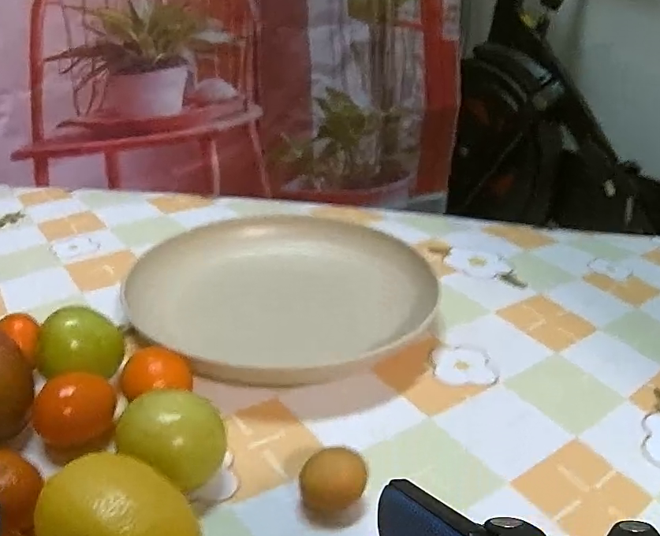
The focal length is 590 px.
Query: Nearer to camera: the empty beige plate near (x=280, y=302), or the lemon near (x=118, y=534)?
Result: The lemon.
Query: Point (x=395, y=118) — depth?
Result: 128 cm.
Query: distance from camera to point (x=60, y=525)?
Result: 16 cm.
Query: Which of the two, point (x=526, y=154) or point (x=64, y=231), is further from the camera?
Result: Point (x=526, y=154).
Query: Kindly provide the distance between the lemon near (x=118, y=534) and the empty beige plate near (x=280, y=302).
Result: 23 cm.
Query: Is point (x=527, y=123) at less than 230 cm from the camera?
Result: Yes.
Query: Estimate depth: point (x=506, y=129).
Result: 133 cm.
